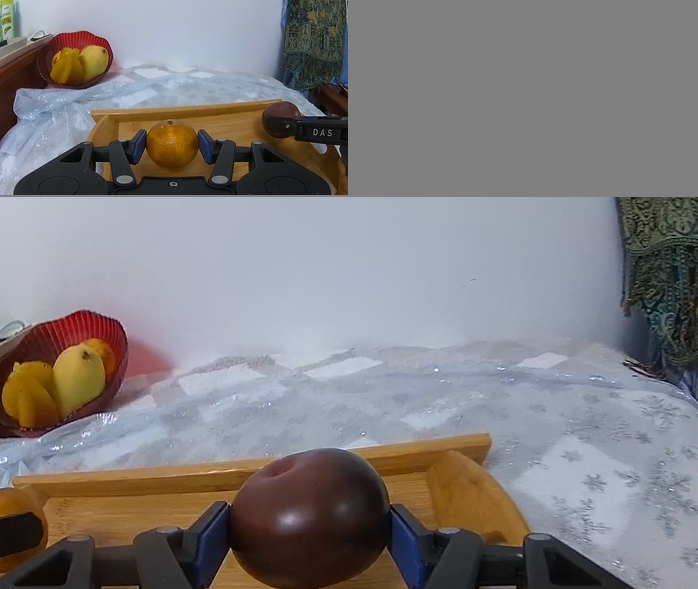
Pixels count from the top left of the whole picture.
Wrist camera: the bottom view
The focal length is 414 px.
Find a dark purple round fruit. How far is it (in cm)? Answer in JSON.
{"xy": [308, 519], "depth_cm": 11.8}
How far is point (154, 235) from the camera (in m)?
0.527
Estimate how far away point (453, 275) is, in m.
0.502
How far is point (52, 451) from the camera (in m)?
0.367
